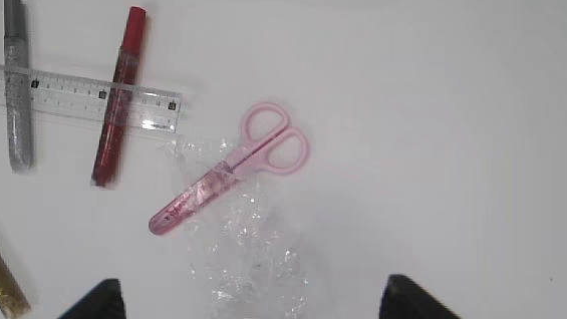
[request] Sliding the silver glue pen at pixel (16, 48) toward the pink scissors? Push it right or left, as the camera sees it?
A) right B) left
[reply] A) right
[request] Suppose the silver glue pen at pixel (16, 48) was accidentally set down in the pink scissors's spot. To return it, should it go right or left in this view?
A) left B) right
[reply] A) left
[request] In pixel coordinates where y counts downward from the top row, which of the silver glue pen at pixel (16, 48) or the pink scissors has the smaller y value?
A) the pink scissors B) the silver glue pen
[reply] B) the silver glue pen
